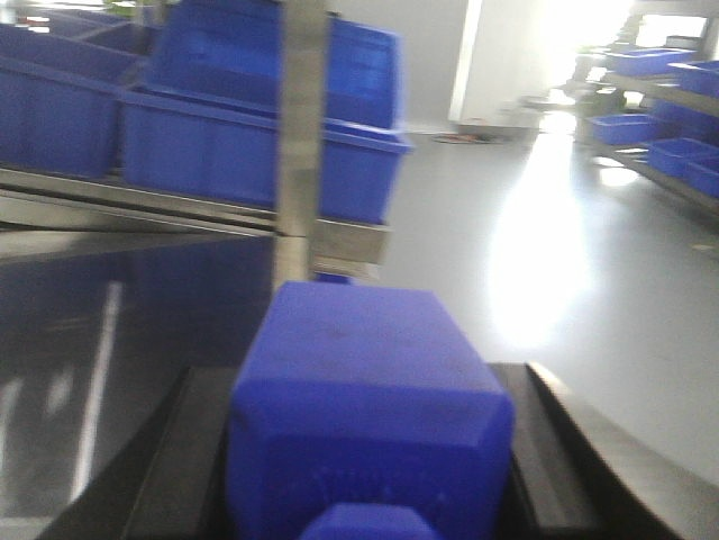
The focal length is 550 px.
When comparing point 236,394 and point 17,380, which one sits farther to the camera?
point 17,380

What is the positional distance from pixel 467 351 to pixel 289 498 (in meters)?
0.037

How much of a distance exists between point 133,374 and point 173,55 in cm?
68.1

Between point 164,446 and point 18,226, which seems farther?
point 18,226

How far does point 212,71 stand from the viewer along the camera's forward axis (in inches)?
43.29

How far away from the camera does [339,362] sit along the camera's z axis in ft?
0.277

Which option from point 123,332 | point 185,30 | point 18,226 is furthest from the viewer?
point 185,30

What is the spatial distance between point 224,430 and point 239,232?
0.816m

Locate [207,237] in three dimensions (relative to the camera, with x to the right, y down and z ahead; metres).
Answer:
(-0.235, -0.021, 0.861)

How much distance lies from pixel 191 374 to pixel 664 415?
190.7 centimetres

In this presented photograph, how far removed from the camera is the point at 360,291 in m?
0.118

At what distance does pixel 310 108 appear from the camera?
2.581ft

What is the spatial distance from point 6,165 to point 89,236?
0.600ft

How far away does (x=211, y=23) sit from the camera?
42.18 inches

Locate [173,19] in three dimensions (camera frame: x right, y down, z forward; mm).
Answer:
(-322, -403, 969)

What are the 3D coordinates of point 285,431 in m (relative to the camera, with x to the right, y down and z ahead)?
(-0.010, 0.024, 0.073)

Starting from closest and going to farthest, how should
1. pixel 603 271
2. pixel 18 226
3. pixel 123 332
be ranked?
1. pixel 123 332
2. pixel 18 226
3. pixel 603 271

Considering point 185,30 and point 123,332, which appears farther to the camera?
point 185,30

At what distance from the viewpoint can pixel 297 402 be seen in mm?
76

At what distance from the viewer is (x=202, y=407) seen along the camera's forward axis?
0.093 m

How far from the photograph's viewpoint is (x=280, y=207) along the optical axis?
846 mm

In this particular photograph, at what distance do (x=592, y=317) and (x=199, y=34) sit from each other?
177.7 cm

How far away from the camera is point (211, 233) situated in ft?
2.879
